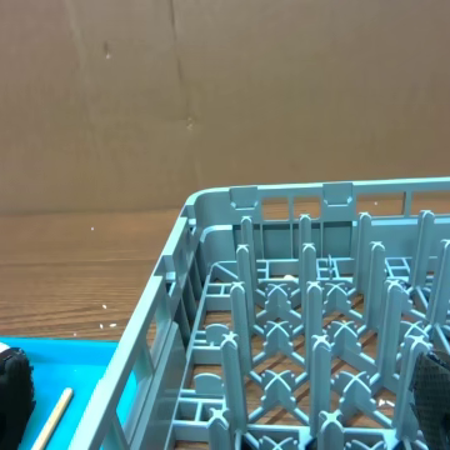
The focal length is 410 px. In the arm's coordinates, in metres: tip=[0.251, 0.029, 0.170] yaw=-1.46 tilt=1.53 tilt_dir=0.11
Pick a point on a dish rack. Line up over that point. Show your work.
Dish rack: pixel (328, 199)
Going straight down, the gripper lands: below the image
Offset right in the image ≈ 0.096 m
Offset up in the image ≈ 0.308 m
Image right, in the arm's axes = (cos(yaw), sin(yaw)) = (cos(-1.46), sin(-1.46)) = (0.111, -0.994)
Image up, in the arm's axes = (-sin(yaw), cos(yaw)) = (0.994, 0.111)
Move = offset right × image right + offset up × image up = 0.096 × (0.111, -0.994) + 0.308 × (0.994, 0.111) = (0.317, -0.061) m
New position = tip + move = (0.251, 0.029) + (0.317, -0.061) = (0.568, -0.032) m
Distance to move = √(0.317² + (-0.061)²) = 0.323 m
Lined up already (within 0.02 m)? 0.323 ≥ 0.02, so no
